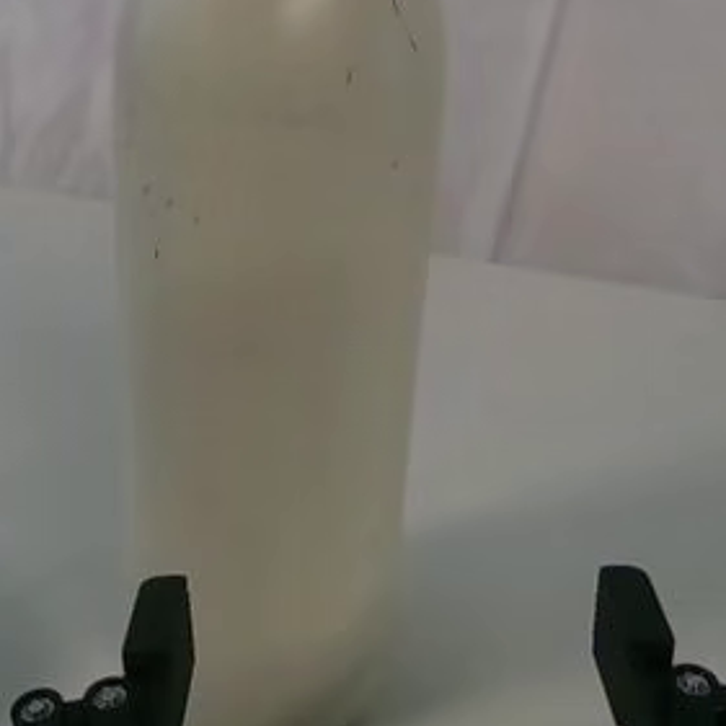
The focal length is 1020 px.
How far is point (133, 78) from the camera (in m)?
0.18
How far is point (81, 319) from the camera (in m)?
0.45
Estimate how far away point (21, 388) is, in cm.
39.2
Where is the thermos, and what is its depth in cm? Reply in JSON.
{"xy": [275, 285], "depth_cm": 18.1}
